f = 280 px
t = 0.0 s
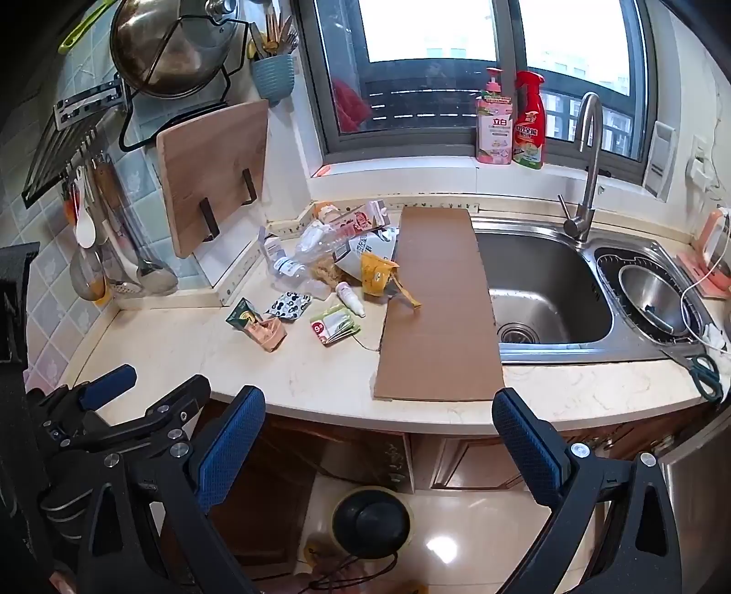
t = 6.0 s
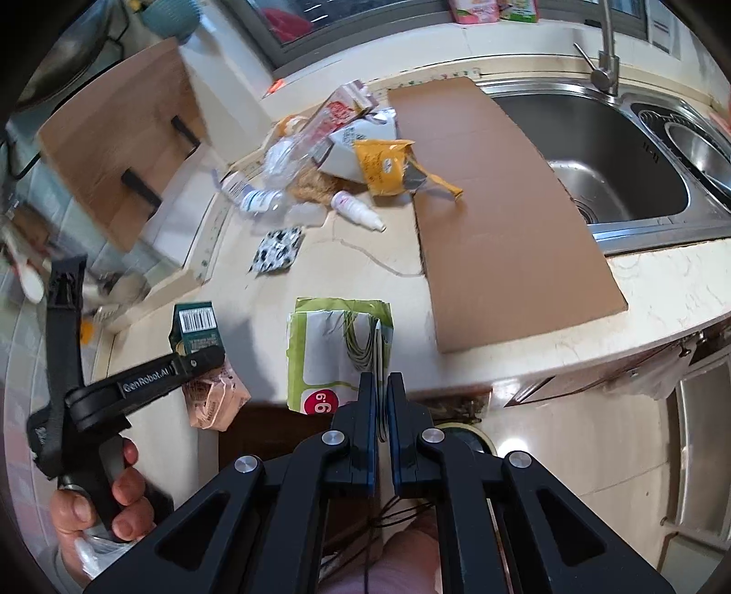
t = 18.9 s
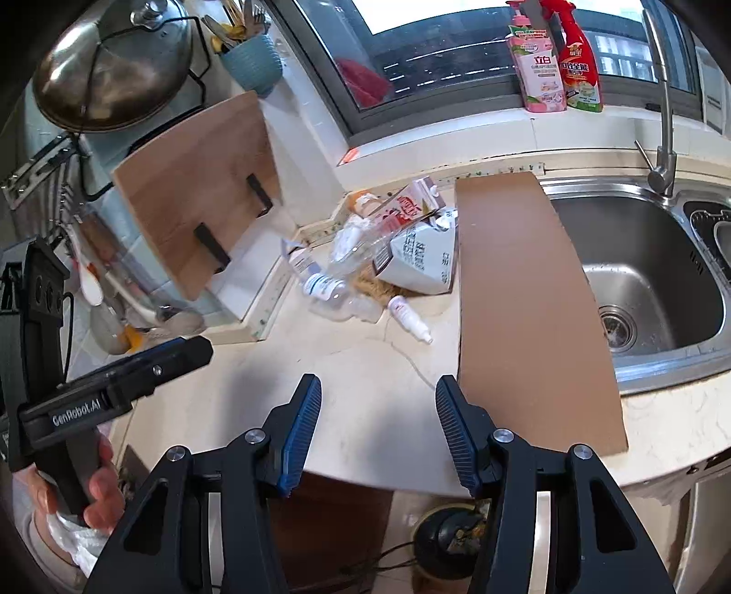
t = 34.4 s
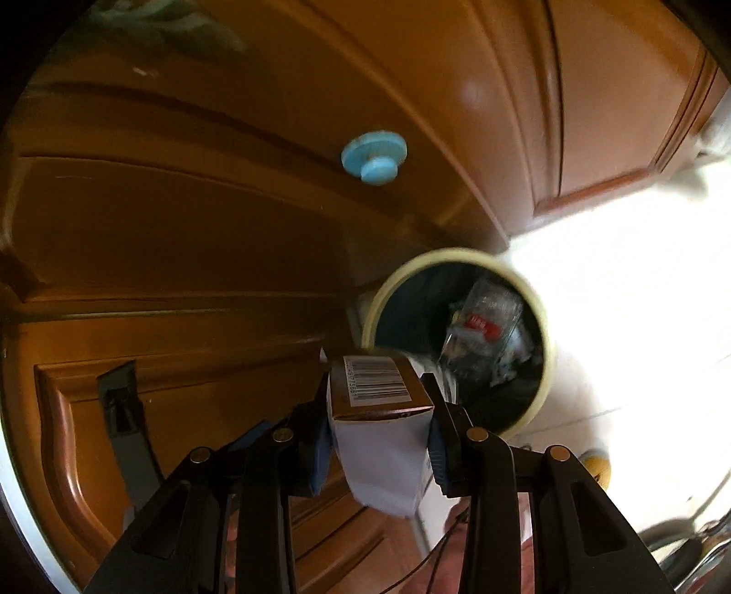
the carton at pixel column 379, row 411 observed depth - 91 millimeters
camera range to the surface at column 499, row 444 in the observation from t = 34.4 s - 69 millimeters
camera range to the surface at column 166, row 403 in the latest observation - 311 millimeters
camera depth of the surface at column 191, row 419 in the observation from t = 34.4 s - 333 millimeters
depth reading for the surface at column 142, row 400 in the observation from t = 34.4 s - 282 millimeters
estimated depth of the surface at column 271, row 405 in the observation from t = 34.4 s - 458 millimeters
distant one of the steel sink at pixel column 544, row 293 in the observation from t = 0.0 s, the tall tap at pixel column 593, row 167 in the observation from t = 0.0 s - the steel sink
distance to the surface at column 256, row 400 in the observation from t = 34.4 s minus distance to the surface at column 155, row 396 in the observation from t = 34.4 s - 140 millimeters
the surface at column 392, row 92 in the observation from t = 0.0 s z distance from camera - 763 millimeters
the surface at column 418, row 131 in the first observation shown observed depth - 843 millimeters
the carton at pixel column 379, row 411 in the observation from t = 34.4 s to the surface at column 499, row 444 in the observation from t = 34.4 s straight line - 40 millimeters
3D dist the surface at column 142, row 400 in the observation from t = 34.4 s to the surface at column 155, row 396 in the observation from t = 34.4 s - 21 millimeters
